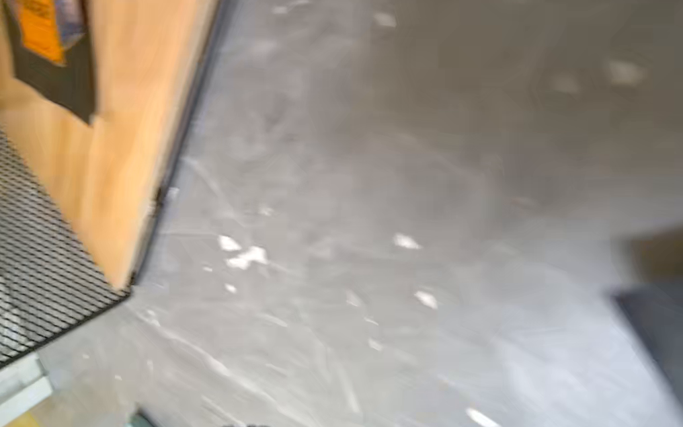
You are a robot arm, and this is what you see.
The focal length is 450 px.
Question: Need the closer of the spot at (x=39, y=43) and the spot at (x=380, y=52) to the camera.
Answer: spot at (x=380, y=52)

Question: Need the closer of the spot at (x=669, y=301) and the spot at (x=122, y=127) to the camera.
Answer: spot at (x=669, y=301)

Question: Need the closer of the spot at (x=643, y=296) and the spot at (x=117, y=325) to the camera.
Answer: spot at (x=643, y=296)

